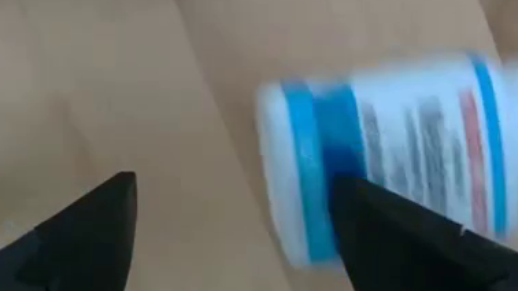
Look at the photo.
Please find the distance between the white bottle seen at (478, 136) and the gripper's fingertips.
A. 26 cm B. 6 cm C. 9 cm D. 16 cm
B.
